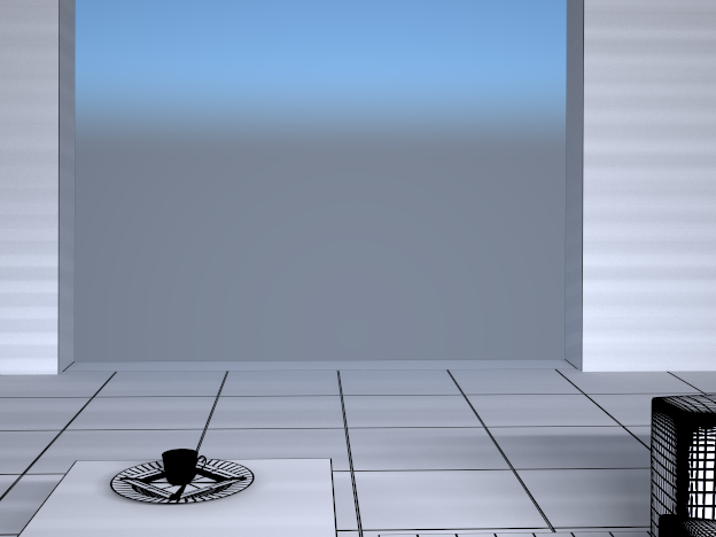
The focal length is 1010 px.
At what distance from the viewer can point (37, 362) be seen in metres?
5.49

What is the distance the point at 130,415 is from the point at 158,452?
62cm

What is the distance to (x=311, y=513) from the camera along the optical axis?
2.26 meters

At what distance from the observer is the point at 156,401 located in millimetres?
4923

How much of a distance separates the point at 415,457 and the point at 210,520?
1.91 meters

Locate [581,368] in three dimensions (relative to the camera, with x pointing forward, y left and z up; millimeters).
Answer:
(5648, -1226, -545)

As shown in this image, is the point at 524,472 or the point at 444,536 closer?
the point at 444,536

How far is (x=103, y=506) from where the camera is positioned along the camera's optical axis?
7.53 ft

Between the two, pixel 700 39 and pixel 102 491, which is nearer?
pixel 102 491

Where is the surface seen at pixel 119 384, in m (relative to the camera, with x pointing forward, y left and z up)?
(5.26, 1.22, -0.59)

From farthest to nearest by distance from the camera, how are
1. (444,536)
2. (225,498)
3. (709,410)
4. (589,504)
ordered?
(589,504) > (444,536) > (709,410) > (225,498)

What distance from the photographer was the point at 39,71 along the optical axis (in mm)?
5320

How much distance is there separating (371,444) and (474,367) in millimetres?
1666

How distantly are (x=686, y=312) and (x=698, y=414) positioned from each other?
330 centimetres

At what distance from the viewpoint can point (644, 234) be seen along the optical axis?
5576 mm

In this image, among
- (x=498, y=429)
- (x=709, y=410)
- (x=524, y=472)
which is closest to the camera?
(x=709, y=410)

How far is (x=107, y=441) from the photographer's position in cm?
423

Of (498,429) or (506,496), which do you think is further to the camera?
(498,429)

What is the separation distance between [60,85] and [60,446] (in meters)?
2.12

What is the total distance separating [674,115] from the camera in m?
5.51

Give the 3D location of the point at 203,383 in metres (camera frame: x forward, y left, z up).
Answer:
(5.30, 0.80, -0.59)

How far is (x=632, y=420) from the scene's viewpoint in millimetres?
4605

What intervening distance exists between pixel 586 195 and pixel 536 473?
7.01 ft
